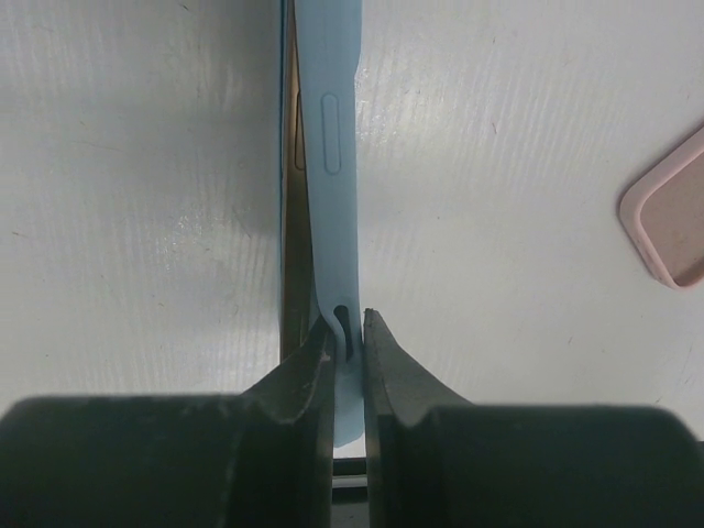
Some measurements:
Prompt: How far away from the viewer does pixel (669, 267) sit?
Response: 239mm

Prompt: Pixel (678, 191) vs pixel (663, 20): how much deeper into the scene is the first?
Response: 37mm

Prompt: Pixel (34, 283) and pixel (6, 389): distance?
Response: 60mm

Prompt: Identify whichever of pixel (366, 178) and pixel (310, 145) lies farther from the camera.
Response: pixel (366, 178)

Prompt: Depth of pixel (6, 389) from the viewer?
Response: 195mm

